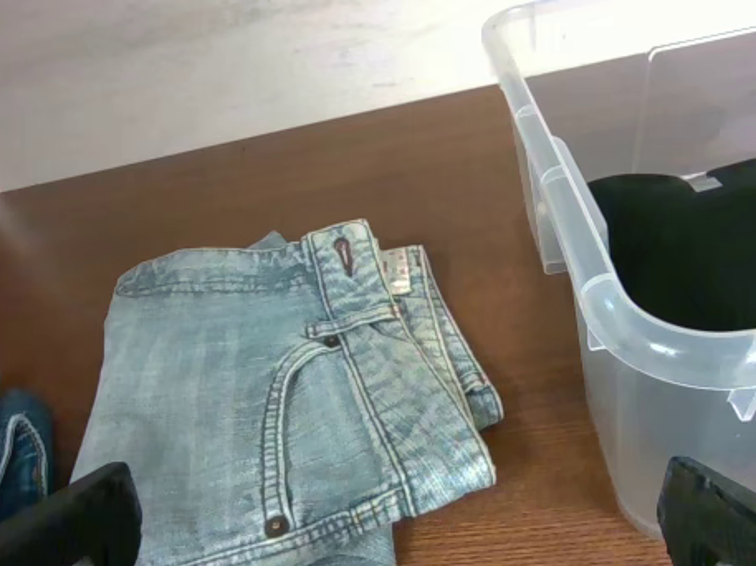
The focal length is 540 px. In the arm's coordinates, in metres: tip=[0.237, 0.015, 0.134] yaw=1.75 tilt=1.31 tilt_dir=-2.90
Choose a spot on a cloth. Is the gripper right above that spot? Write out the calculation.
Cloth: pixel (750, 234)
Going straight down, the gripper lands: below the picture
Gap right in the picture ≈ 0.138 m
Gap up in the picture ≈ 0.145 m
Picture right, in the arm's axes = (cos(yaw), sin(yaw)) = (cos(1.75), sin(1.75)) = (-0.178, 0.984)
Picture up, in the arm's axes = (-sin(yaw), cos(yaw)) = (-0.984, -0.178)
Move = gap right · picture right + gap up · picture up = 0.138 · (-0.178, 0.984) + 0.145 · (-0.984, -0.178) = (-0.167, 0.110) m
New position = tip + move = (0.237, 0.015) + (-0.167, 0.110) = (0.070, 0.125) m
Distance to move = √((-0.167)² + 0.110²) = 0.200 m
Lined up (within 0.02 m)? 0.200 ≥ 0.02, so no
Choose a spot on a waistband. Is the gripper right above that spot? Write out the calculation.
Waistband: pixel (212, 272)
Going straight down, the gripper lands: below the picture
Gap right in the picture ≈ -0.144 m
Gap up in the picture ≈ 0.215 m
Picture right, in the arm's axes = (cos(yaw), sin(yaw)) = (cos(1.75), sin(1.75)) = (-0.178, 0.984)
Picture up, in the arm's axes = (-sin(yaw), cos(yaw)) = (-0.984, -0.178)
Move = gap right · picture right + gap up · picture up = -0.144 · (-0.178, 0.984) + 0.215 · (-0.984, -0.178) = (-0.186, -0.180) m
New position = tip + move = (0.237, 0.015) + (-0.186, -0.180) = (0.051, -0.165) m
Distance to move = √((-0.186)² + (-0.180)²) = 0.259 m
Lined up (within 0.02 m)? 0.259 ≥ 0.02, so no
